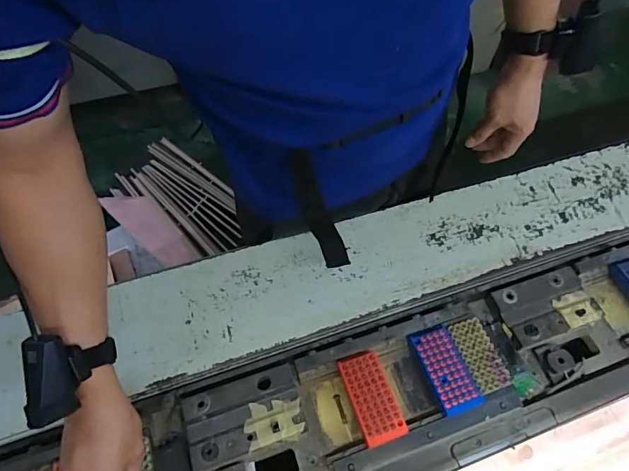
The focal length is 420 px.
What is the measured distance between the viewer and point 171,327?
1.839 feet

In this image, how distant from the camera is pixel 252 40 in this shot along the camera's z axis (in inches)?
11.40

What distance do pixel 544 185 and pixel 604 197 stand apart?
0.097 meters

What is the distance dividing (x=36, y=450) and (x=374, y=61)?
0.591 m

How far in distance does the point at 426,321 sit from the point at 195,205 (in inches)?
24.58

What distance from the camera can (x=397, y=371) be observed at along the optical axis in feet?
2.005

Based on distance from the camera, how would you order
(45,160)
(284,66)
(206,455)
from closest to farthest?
(284,66) < (45,160) < (206,455)

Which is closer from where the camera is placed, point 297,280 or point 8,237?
point 8,237

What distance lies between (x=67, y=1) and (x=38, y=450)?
20.79 inches

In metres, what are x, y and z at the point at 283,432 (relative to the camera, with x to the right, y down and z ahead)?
(-0.040, 0.251, 0.534)

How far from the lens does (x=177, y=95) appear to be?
1.974 meters

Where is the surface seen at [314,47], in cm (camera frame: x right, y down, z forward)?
(0.0, -13.6, 30.7)

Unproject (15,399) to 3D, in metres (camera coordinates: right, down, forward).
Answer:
(-0.363, 0.200, 0.514)

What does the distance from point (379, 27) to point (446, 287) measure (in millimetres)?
389

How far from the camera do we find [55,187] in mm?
388

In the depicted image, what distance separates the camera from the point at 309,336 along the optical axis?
55.5 centimetres

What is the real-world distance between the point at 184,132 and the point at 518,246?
5.525 ft

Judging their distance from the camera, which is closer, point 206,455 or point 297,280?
point 206,455

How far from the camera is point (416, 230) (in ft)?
2.134

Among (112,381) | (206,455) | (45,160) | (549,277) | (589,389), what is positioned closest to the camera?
(45,160)

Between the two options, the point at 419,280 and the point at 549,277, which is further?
the point at 549,277

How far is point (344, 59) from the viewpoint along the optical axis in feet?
1.053

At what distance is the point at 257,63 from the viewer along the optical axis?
30.3cm
